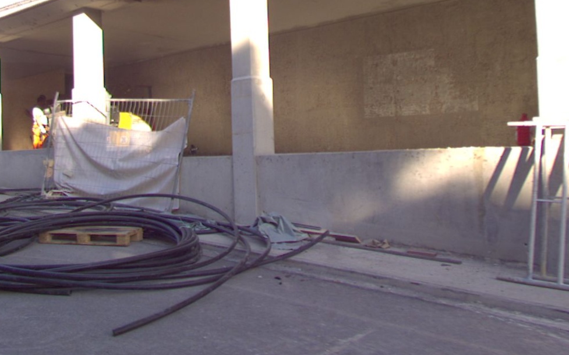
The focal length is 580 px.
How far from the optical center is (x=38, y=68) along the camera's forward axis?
17.6 m

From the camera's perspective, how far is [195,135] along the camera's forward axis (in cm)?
1557

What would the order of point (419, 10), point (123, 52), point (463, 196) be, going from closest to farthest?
point (463, 196), point (419, 10), point (123, 52)

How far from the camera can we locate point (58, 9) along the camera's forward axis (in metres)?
10.7

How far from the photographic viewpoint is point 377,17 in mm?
12004

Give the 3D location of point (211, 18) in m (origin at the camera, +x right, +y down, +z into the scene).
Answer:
(-1.56, -3.28, 12.02)

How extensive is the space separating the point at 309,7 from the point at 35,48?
299 inches

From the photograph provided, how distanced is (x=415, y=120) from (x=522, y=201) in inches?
236

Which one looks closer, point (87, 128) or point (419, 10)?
point (87, 128)

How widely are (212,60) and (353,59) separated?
434 cm

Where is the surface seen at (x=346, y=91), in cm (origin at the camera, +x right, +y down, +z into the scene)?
(136, -183, 1259)

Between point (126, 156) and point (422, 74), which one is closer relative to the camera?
point (126, 156)

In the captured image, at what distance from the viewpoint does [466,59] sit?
430 inches

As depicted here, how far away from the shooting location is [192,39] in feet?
46.3

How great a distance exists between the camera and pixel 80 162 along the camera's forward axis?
10.4 metres

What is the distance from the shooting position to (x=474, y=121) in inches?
430

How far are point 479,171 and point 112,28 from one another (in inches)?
371

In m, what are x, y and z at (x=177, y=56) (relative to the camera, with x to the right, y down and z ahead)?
(-2.99, -3.29, 15.87)

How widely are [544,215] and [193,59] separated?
37.9ft

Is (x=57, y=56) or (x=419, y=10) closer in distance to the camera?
(x=419, y=10)

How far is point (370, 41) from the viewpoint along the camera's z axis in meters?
12.2

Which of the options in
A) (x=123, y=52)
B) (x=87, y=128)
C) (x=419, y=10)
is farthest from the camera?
(x=123, y=52)

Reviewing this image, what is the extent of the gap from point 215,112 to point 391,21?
17.6ft
